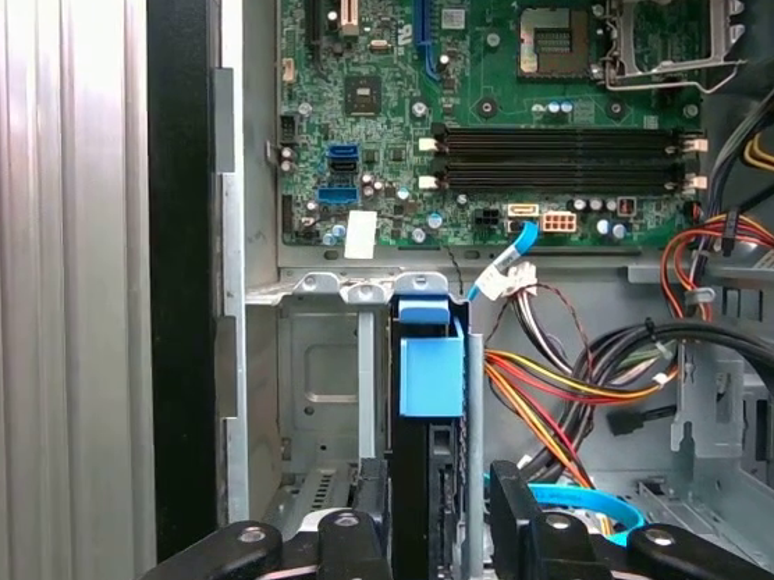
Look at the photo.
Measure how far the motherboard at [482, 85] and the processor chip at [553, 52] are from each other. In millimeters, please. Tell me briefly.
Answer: Around 45mm, point to point.
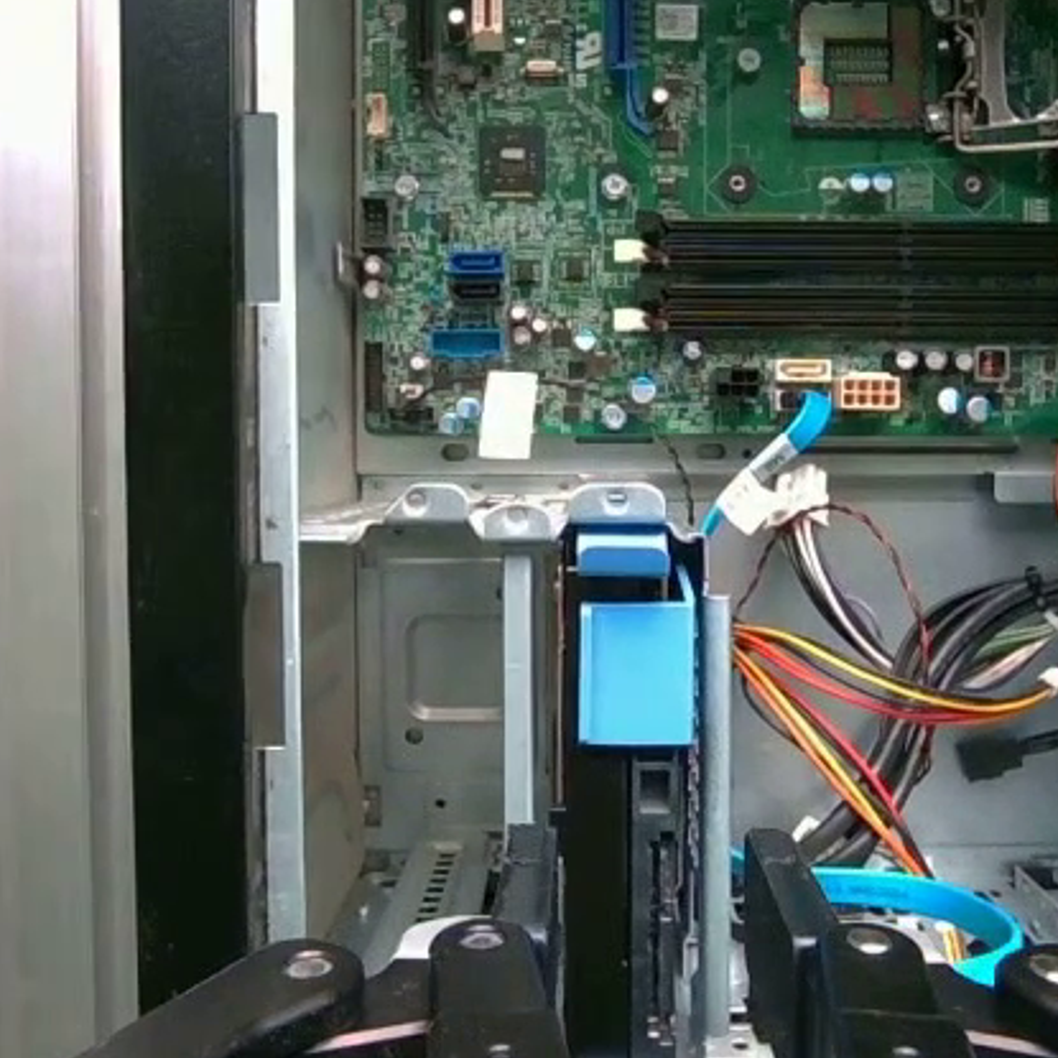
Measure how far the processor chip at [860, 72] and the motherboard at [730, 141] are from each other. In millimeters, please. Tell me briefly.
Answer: Around 46mm, point to point.
